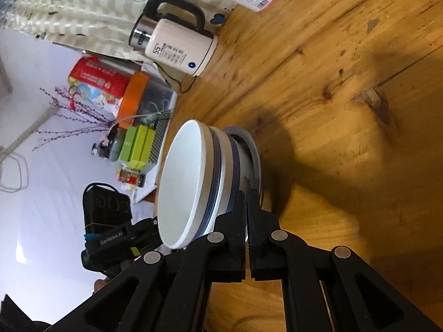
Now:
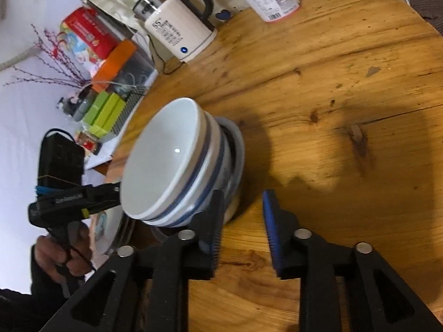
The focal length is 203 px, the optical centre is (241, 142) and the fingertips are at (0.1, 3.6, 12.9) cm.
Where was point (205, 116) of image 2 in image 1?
[211, 133]
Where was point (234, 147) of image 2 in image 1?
[250, 152]
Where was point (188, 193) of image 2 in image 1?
[213, 210]
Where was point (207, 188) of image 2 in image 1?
[231, 199]
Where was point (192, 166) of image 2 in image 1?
[208, 186]
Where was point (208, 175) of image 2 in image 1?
[228, 188]
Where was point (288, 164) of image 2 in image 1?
[313, 151]
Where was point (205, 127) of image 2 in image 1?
[213, 144]
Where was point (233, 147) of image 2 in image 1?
[249, 153]
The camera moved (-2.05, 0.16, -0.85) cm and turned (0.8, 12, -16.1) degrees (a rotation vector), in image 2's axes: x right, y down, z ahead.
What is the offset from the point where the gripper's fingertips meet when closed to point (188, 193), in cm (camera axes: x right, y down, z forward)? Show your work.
Same point in image 1: (213, 210)
Lens distortion: small
Corrected for the turn = (213, 210) rotated by (-0.8, -12, 16.1) degrees = (148, 200)
Parallax in x = 148 - 188 = -40 px
Pixels from centre = 148 - 241 = -93 px
Depth = (focal length · move right - pixels from centre · move ahead) / parallax = (203 · (-2.05) - (-93) · (-0.85)) / (-40) = (-416.15 - 79.05) / (-40) = -495.2 / (-40) = 12.4 cm
Right of the camera ≈ -3.4 cm
Down from the camera ≈ 3.3 cm
Offset = (right, down, depth) - fingertips = (-3.4, 3.3, 12.4) - (0.1, 3.6, 12.9) = (-3.5, -0.3, -0.5) cm
Is that point where the fingertips would close? maybe
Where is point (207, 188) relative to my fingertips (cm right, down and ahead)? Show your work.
Same point in image 1: (231, 199)
Lens distortion: small
Corrected for the turn = (231, 199) rotated by (-0.8, -12, 16.1) degrees = (171, 193)
Parallax in x = 171 - 207 = -36 px
Pixels from centre = 171 - 241 = -70 px
Depth = (focal length · move right - pixels from centre · move ahead) / parallax = (203 · (-2.05) - (-70) · (-0.85)) / (-36) = (-416.15 - 59.5) / (-36) = -475.65 / (-36) = 13.2 cm
Right of the camera = (x - centre x) · depth / focal length = (207 - 241) · 13.2 / 203 = -2.2 cm
Down from the camera = (y - centre y) · depth / focal length = (188 - 142) · 13.2 / 203 = 3.0 cm
Offset = (right, down, depth) - fingertips = (-2.2, 3.0, 13.2) - (0.1, 3.6, 12.9) = (-2.3, -0.6, 0.3) cm
Is that point where the fingertips would close? maybe
